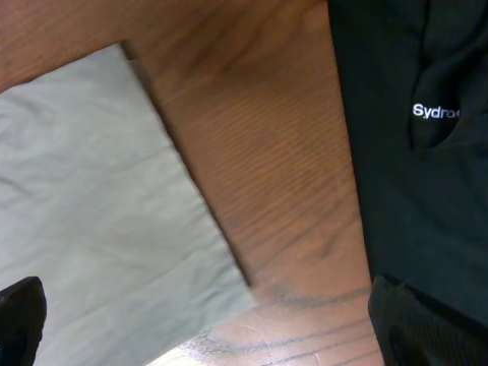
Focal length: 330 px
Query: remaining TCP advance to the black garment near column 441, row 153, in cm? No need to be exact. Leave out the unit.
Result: 18
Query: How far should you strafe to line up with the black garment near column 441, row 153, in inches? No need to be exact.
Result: right by 8
